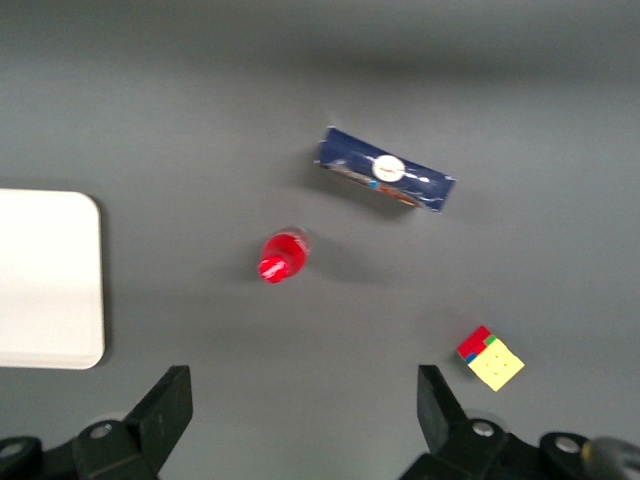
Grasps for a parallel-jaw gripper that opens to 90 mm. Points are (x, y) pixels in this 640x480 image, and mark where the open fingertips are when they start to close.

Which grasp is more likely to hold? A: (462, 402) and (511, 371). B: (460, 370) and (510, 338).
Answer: B

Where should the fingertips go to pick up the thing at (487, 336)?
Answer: [[463, 371], [509, 338]]

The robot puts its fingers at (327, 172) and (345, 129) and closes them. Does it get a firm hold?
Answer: No

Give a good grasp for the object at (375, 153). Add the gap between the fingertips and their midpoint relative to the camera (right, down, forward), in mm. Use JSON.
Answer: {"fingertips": [[373, 193], [392, 147]], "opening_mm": 58, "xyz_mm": [68, -82, 455]}

